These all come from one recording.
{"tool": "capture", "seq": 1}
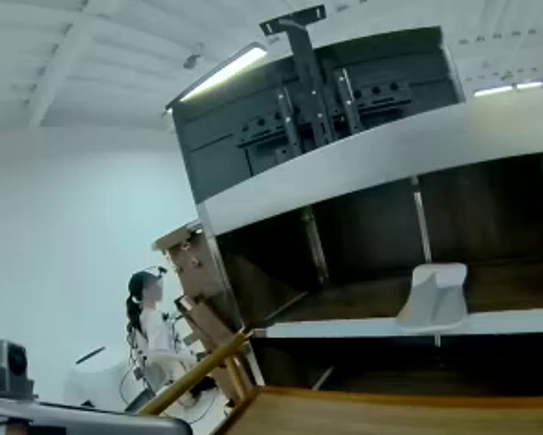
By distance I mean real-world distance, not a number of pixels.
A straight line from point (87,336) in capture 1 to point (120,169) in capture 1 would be 179 cm long.
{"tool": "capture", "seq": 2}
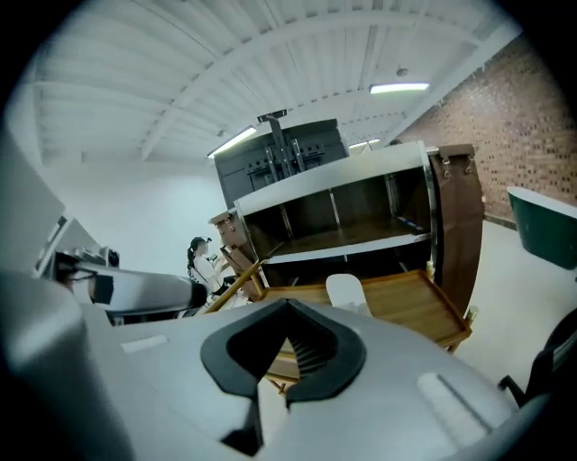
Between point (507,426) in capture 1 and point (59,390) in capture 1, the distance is 279 cm.
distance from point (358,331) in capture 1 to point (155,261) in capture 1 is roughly 291 cm
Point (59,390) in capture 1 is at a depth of 170 cm.
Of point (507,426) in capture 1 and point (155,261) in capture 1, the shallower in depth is point (507,426) in capture 1.
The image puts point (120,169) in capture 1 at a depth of 301 cm.
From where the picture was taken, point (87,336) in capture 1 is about 209 cm away.
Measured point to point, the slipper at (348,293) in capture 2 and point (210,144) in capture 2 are 370 cm apart.
